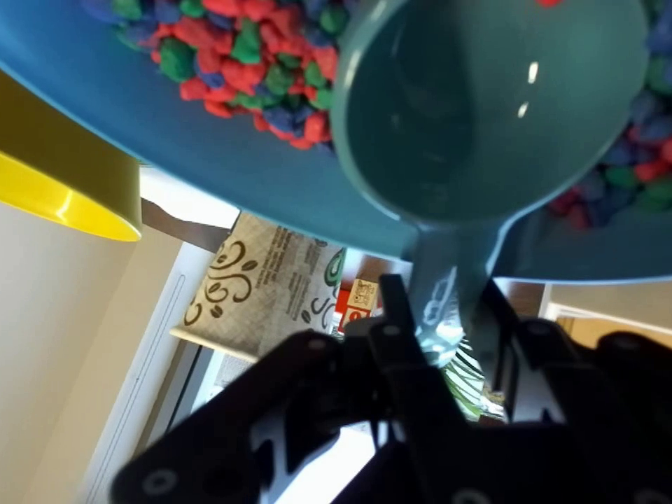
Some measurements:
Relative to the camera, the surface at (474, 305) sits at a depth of 15.1 cm.
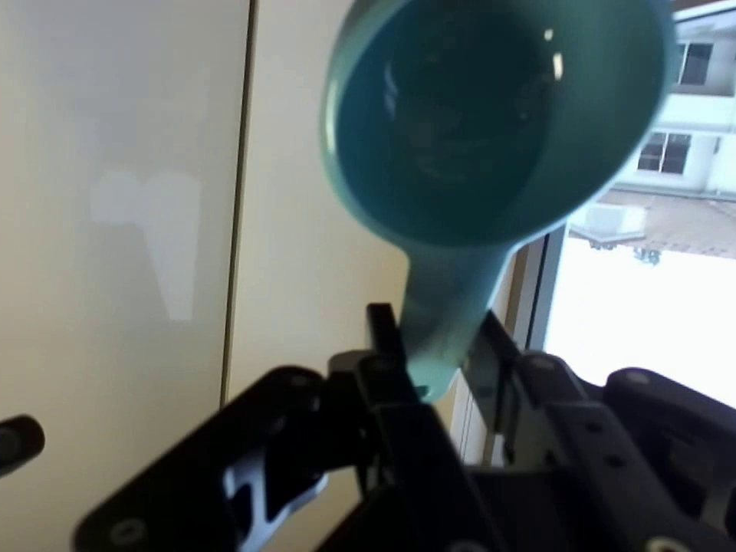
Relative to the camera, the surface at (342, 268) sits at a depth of 154.4 cm.
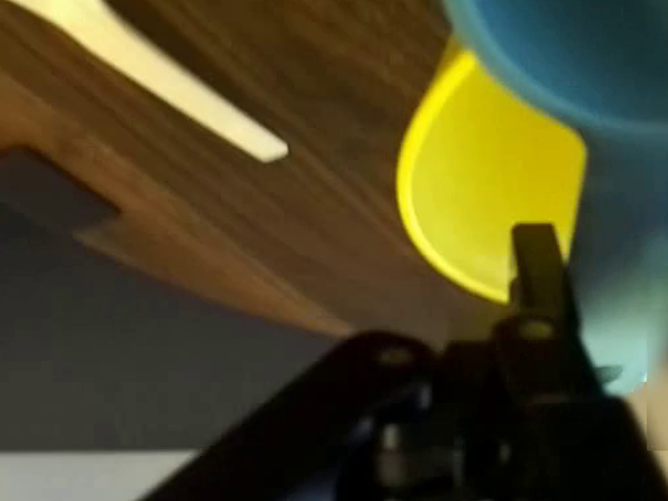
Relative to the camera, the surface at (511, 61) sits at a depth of 12.0 cm.
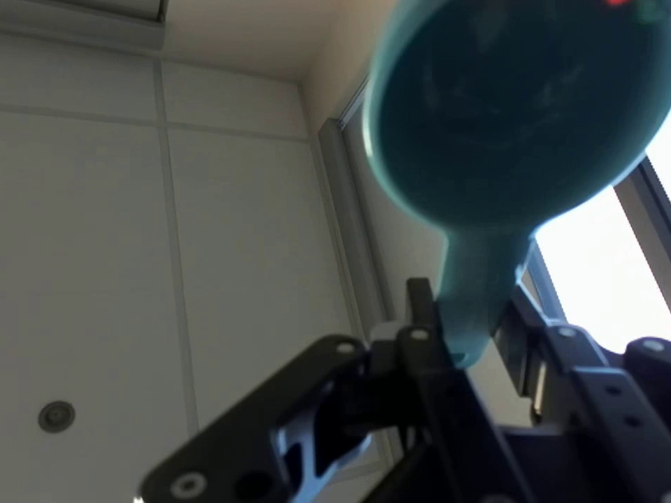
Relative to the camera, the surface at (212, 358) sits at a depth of 132.1 cm.
